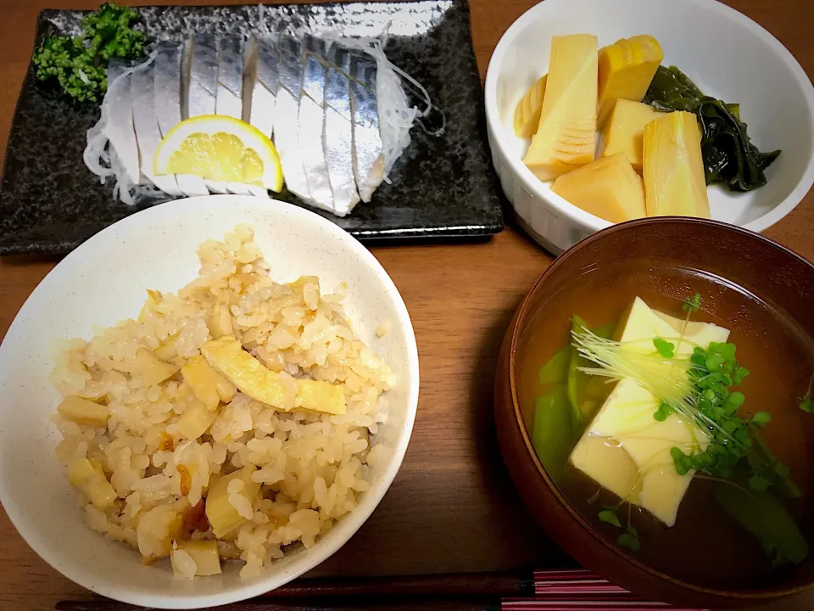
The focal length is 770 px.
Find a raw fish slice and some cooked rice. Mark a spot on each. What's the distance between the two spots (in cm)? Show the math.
Raw fish slice: at (314, 124), depth ≈ 32.1 cm
Cooked rice: at (242, 427), depth ≈ 23.1 cm
Offset in the image plane ≈ 11.2 cm
Depth offset = 32.1 - 23.1 = 9.0 cm
Distance = √(offset in the image plane² + depth offset²) = √(11.2² + 9.0²) = 14.4 cm
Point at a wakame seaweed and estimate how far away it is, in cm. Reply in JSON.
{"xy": [714, 131], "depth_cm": 31.0}
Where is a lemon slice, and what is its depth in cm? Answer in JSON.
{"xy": [220, 152], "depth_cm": 31.0}
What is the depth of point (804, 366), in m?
0.235
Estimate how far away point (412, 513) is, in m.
0.254
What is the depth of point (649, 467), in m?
0.220
